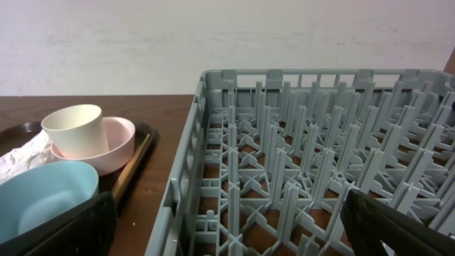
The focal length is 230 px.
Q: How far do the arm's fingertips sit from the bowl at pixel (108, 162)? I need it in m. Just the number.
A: 0.29
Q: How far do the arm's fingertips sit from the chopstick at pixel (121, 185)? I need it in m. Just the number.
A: 0.26
